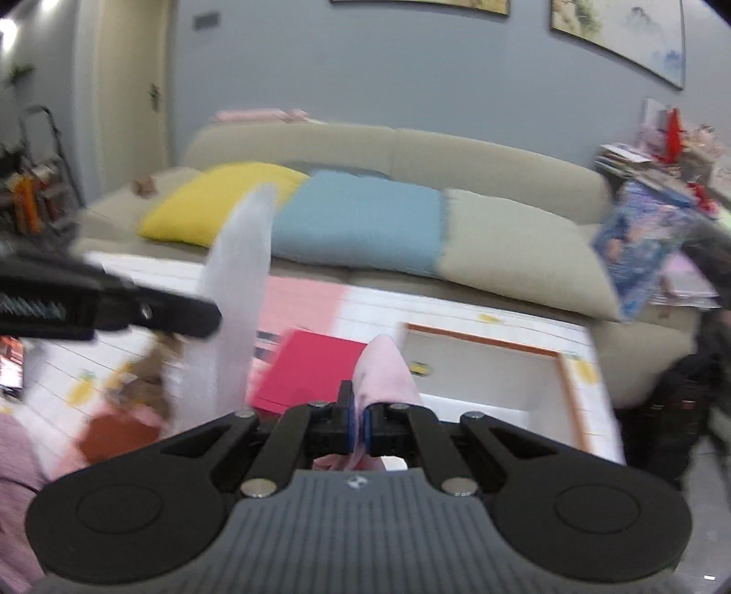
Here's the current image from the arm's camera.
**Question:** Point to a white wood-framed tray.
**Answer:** column 484, row 370

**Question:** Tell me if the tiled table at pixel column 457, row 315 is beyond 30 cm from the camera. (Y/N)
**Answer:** Y

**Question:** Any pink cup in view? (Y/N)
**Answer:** N

